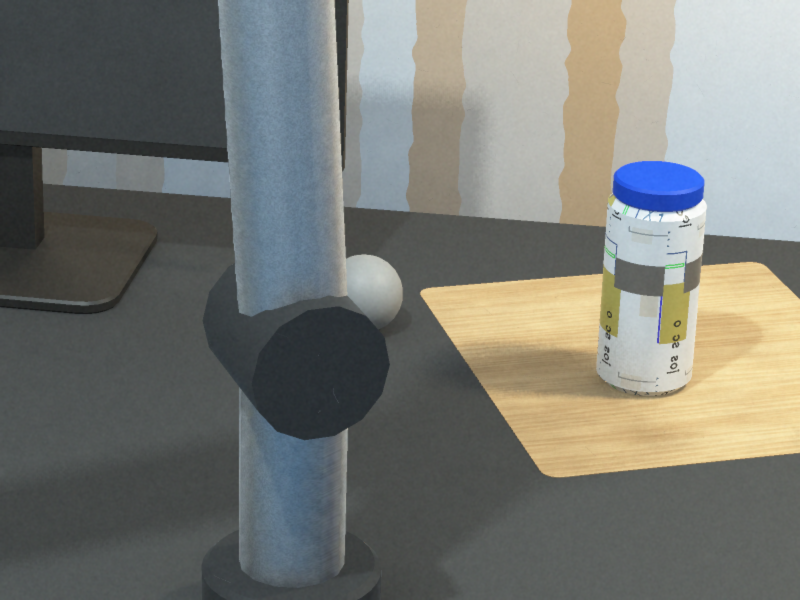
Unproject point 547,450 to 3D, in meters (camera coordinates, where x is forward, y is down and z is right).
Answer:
(1.615, 0.100, 0.098)

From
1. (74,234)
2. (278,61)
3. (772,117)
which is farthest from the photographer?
(772,117)

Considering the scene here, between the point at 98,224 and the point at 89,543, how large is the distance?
49.2 cm

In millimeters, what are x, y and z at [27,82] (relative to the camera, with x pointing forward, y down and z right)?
(1811, -162, -277)

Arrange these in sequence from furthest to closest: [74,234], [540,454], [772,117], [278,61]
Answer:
[772,117], [74,234], [540,454], [278,61]

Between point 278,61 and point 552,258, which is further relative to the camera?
point 552,258

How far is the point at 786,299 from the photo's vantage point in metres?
1.856

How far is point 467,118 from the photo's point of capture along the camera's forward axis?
2176 millimetres

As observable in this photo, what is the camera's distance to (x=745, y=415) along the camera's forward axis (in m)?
1.672

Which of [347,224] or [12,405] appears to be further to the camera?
[347,224]

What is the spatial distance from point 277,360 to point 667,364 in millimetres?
458

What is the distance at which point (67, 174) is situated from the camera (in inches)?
88.55

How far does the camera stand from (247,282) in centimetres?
130.9

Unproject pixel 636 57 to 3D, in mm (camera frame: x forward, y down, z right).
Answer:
(2133, -212, 207)

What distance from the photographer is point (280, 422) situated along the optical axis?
131.3cm

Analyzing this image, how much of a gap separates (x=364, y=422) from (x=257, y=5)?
475 mm

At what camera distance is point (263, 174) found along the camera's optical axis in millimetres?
1273

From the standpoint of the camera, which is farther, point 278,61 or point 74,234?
point 74,234

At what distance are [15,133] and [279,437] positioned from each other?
57.6cm

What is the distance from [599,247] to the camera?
76.43 inches

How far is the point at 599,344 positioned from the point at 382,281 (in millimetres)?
165

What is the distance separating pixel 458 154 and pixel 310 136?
93.0cm

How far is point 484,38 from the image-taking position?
214.4 centimetres
